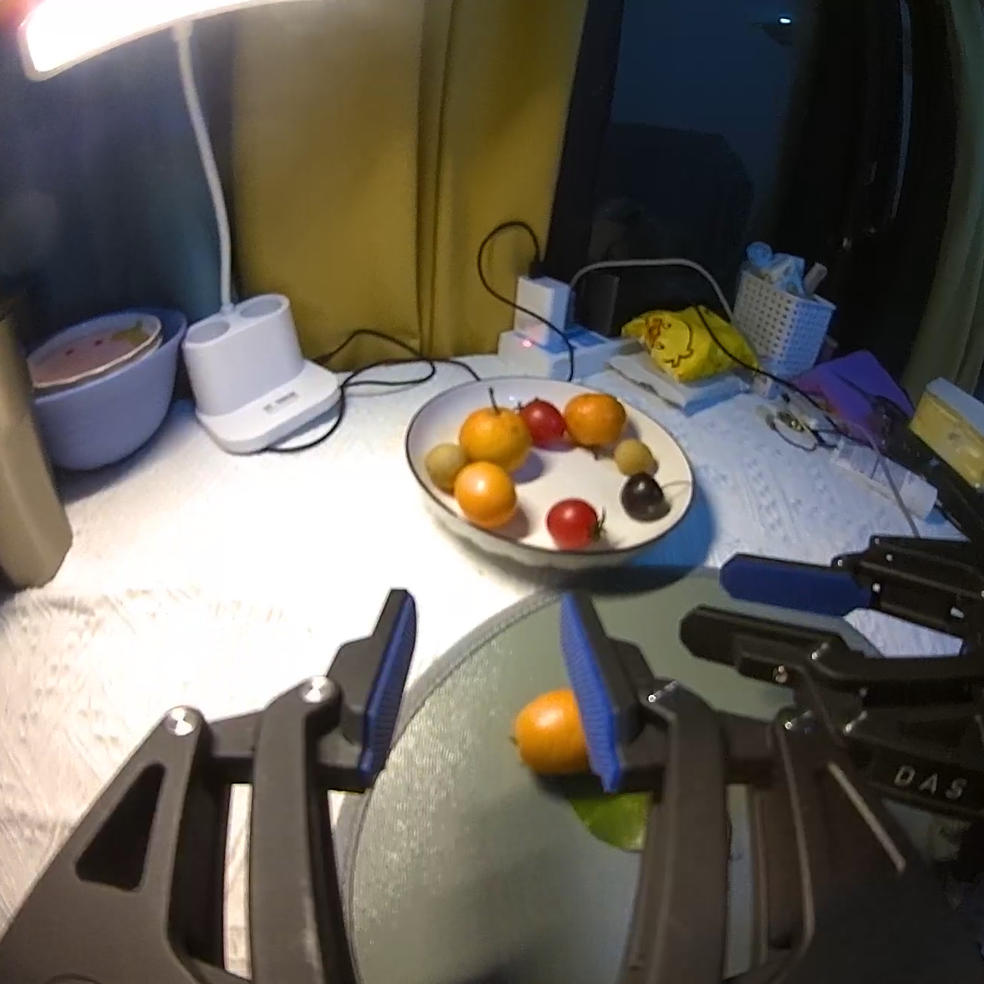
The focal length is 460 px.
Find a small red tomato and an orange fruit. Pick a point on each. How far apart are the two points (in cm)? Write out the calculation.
Small red tomato: pixel (574, 524), depth: about 22.7 cm
Orange fruit: pixel (486, 493), depth: about 23.4 cm
Offset across the image: about 4.6 cm
Depth offset = 23.4 - 22.7 = 0.7 cm
Straight-line distance = sqrt(offset across the image^2 + depth offset^2) = sqrt(4.6^2 + 0.7^2) = 4.7 cm
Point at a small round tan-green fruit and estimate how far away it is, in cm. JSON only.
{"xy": [443, 462], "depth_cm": 25.3}
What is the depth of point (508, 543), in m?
0.211
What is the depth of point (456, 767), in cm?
15.2
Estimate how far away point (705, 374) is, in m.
0.390
